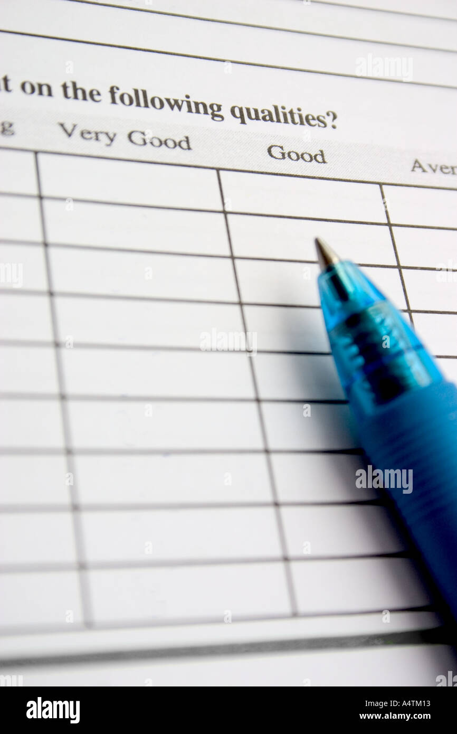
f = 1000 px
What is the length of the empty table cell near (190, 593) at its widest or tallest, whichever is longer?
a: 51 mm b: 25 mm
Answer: b
